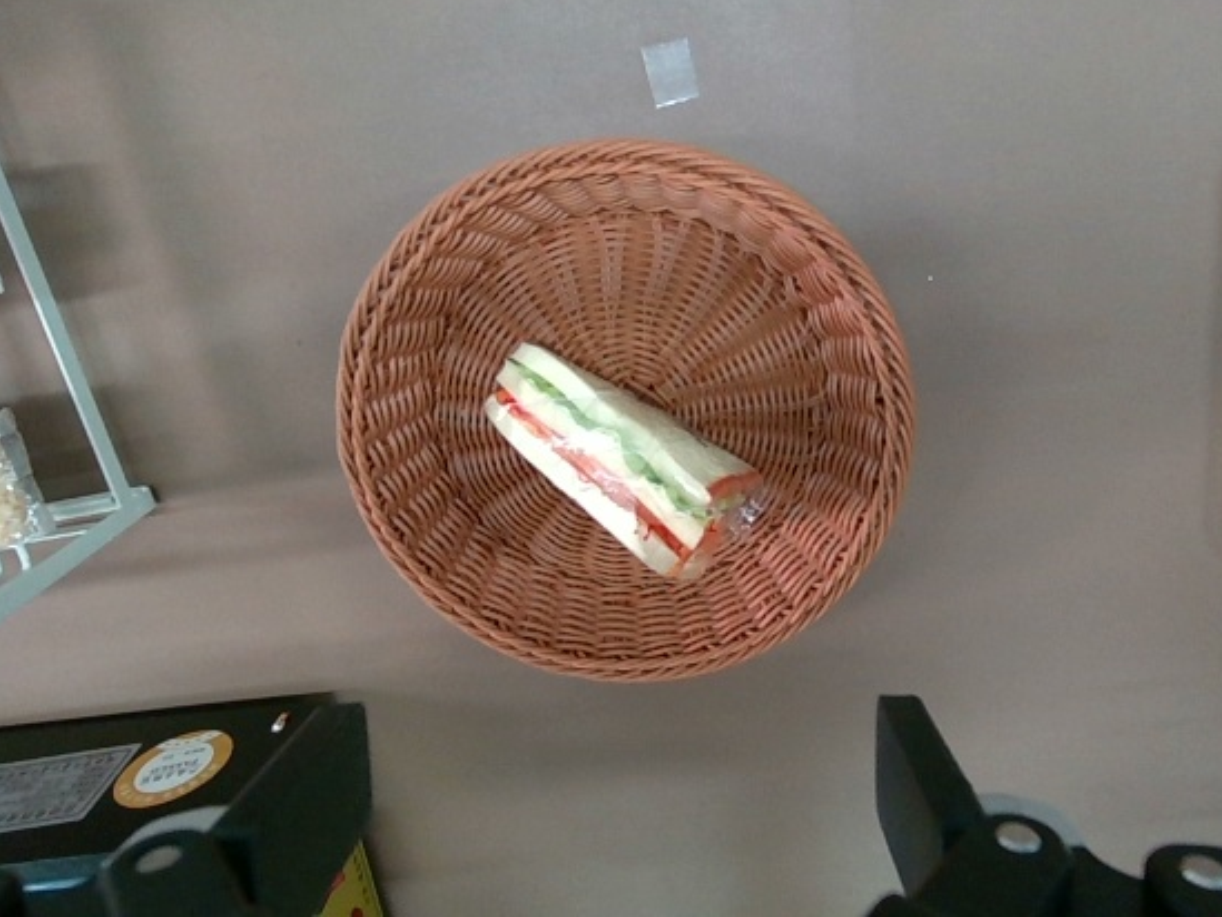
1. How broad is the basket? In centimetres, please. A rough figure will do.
29 centimetres
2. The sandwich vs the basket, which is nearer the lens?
the sandwich
